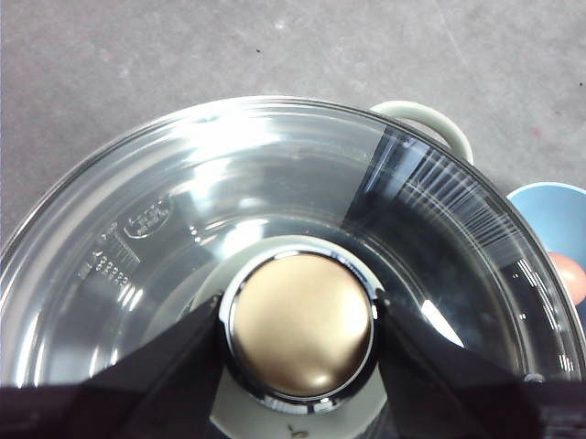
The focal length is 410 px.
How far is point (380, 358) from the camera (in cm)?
11.5
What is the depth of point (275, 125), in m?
0.216
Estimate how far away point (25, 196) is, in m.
0.326
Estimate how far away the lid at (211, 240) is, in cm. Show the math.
Real size ~ 23.0 cm
Edge pixels: (9, 243), (533, 237)
Size in the image = sqrt((533 - 9)**2 + (243 - 237)**2) = 524 px
Depth = focal length * real size / size in the image = 410 * 23.0 / 524 = 18.0 cm
